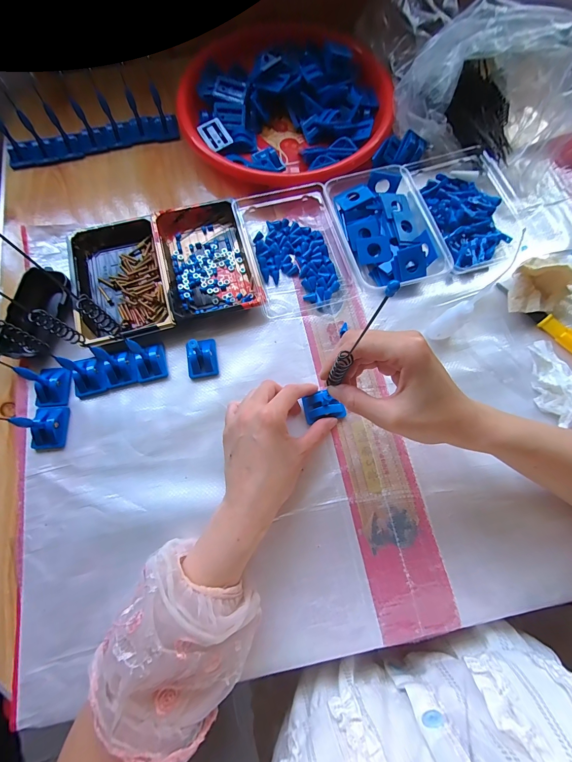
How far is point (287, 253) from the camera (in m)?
0.39
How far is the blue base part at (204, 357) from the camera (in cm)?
35.6
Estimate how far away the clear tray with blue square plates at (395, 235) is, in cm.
39.9
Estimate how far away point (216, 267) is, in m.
0.39
